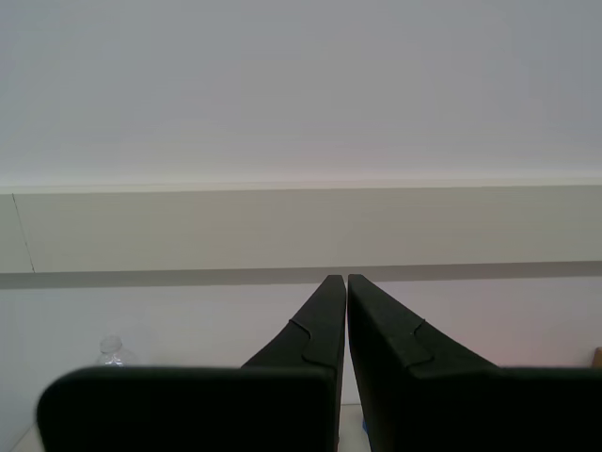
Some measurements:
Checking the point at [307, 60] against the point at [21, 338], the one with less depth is the point at [307, 60].
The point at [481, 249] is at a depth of 0.482 m.
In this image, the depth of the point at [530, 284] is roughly 0.505 m.
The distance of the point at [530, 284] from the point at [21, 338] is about 0.729 m.
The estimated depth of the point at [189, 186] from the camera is 0.457 m.
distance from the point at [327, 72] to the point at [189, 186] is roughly 0.216 m
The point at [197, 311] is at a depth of 0.516 m.
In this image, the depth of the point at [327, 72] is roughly 0.425 m.
